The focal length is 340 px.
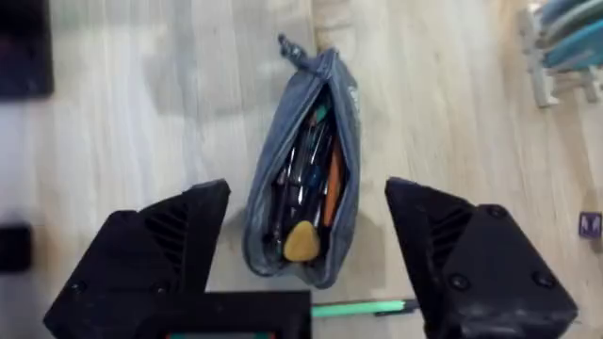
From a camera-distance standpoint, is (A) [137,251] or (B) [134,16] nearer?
(A) [137,251]

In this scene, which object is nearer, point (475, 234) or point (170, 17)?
point (475, 234)

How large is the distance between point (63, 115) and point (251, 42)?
21.6 centimetres

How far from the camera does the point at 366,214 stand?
1.274 ft

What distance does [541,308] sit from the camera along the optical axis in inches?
4.74

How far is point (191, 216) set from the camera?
0.171 meters

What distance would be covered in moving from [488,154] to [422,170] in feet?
0.277

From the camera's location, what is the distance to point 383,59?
0.409m

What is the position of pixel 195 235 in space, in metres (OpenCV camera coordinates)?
(-0.054, 0.035, 0.168)

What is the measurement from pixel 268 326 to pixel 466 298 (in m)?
0.073

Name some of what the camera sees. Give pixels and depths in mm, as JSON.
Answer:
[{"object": "orange pen", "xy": [332, 184], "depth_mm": 349}, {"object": "green pen", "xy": [363, 308], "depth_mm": 370}]

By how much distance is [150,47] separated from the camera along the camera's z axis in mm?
383

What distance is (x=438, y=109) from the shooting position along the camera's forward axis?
409 millimetres

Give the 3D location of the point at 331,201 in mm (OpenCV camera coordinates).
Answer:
(26, 37, 348)

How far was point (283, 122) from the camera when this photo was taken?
0.310 m

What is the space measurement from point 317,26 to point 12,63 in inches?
12.82

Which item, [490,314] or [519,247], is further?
[519,247]

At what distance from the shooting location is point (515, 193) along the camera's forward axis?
0.408 m
